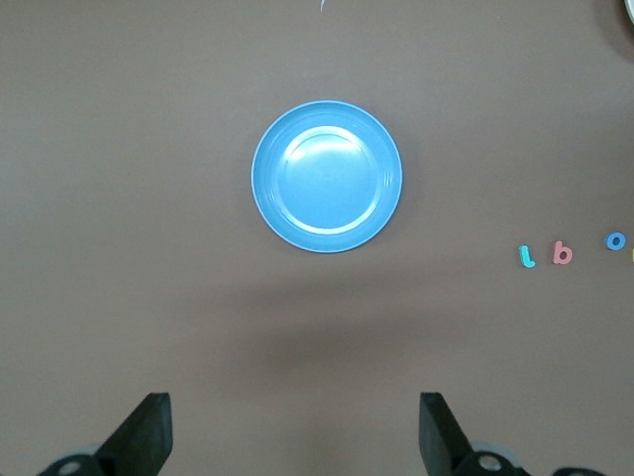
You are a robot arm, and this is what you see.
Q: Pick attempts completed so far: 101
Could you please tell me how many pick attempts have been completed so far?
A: So far, 101 pick attempts have been completed.
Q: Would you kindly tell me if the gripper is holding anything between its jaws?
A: No, there is nothing between the gripper's jaws.
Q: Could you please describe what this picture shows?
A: A round blue plate sits on a plain grey-brown surface with a few small colourful letters to its right, and two dark gripper jaws show at the bottom edge.
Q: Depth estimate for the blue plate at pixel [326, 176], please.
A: 56.8 centimeters
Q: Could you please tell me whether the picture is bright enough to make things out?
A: Yes, the lighting is bright enough to see the objects clearly, with some soft shadows on the surface.
